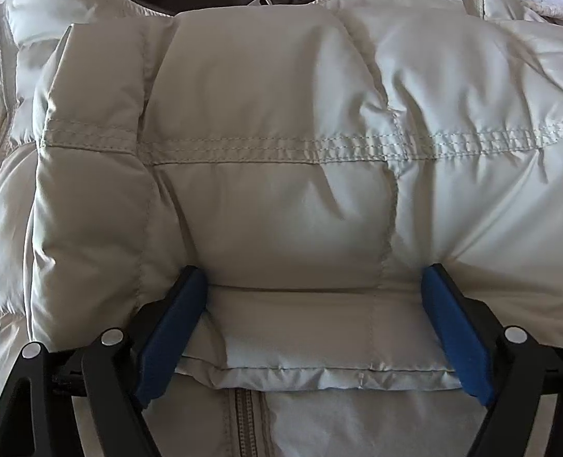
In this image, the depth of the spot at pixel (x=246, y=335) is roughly eleven centimetres.
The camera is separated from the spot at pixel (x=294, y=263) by eleven centimetres.
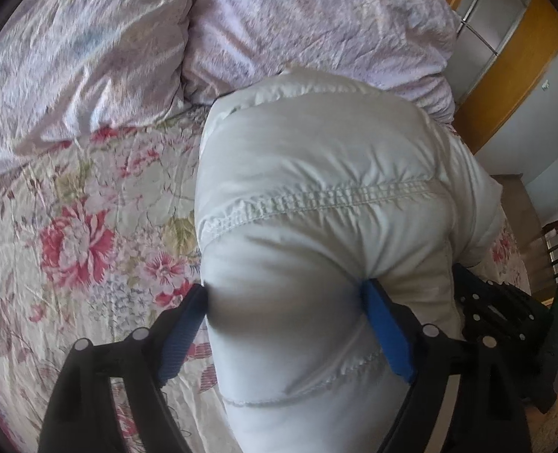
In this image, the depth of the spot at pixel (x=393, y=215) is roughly eleven centimetres.
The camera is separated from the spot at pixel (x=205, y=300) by eleven centimetres.
